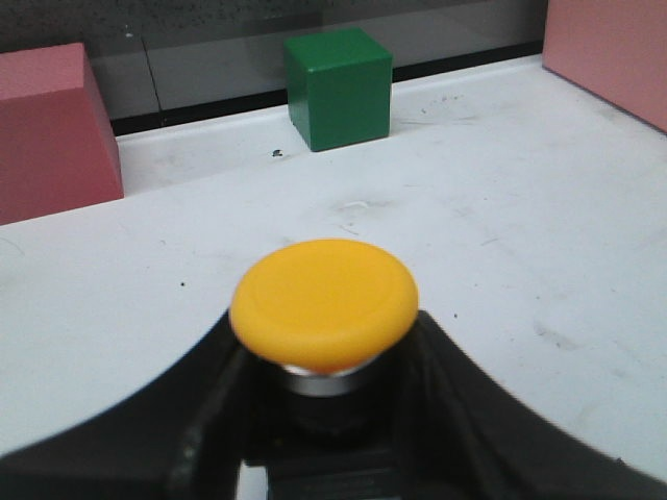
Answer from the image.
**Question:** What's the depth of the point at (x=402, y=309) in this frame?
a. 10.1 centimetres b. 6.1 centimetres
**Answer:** a.

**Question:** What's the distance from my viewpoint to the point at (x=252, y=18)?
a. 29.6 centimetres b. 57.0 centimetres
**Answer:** a.

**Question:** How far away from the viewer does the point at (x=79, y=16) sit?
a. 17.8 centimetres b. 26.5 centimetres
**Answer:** b.

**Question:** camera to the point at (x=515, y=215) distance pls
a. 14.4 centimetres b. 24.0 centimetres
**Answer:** b.

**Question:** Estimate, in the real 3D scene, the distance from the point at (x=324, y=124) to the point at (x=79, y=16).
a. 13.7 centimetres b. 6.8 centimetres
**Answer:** a.

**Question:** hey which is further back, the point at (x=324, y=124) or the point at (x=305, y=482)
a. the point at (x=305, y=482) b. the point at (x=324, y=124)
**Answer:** b.

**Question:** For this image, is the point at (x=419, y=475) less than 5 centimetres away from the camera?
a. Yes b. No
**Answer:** b.

